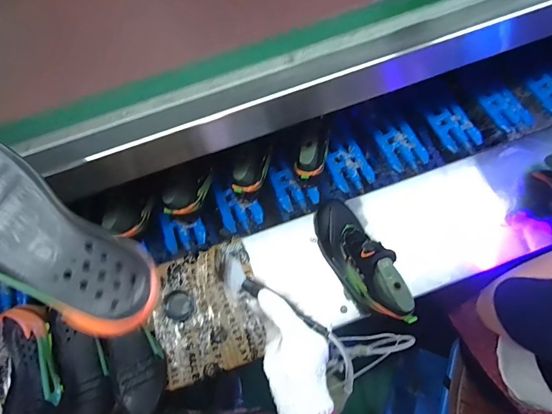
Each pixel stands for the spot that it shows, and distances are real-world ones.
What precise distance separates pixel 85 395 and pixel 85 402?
12 millimetres

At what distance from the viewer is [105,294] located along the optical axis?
0.325 meters

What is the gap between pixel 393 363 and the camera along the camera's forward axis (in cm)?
122.8

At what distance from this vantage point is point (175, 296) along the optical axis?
68.7 cm

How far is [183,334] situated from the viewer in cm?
68.6

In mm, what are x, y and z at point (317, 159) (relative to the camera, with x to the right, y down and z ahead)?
(88, -103, 763)

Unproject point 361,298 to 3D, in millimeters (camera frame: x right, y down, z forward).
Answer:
(159, 173, 678)

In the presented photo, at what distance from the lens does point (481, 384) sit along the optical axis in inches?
34.36

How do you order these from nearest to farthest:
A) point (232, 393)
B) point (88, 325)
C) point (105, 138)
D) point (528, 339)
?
point (88, 325)
point (105, 138)
point (528, 339)
point (232, 393)

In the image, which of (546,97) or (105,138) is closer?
(105,138)

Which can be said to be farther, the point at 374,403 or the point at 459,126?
the point at 374,403

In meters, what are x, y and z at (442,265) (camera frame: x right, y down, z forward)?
(0.716, 0.252, 1.581)

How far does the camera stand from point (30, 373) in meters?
0.625

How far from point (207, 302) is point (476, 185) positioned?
1260mm

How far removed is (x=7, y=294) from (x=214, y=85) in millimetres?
702

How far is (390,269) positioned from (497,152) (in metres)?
0.439

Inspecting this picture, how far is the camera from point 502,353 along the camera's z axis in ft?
2.283

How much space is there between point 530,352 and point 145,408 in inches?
26.89

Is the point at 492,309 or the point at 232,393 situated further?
the point at 232,393

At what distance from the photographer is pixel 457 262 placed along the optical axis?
1543mm

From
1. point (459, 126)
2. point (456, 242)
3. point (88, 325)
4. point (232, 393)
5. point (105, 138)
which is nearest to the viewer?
point (88, 325)

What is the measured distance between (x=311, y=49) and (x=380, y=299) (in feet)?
1.379

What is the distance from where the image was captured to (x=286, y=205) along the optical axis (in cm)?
81.2
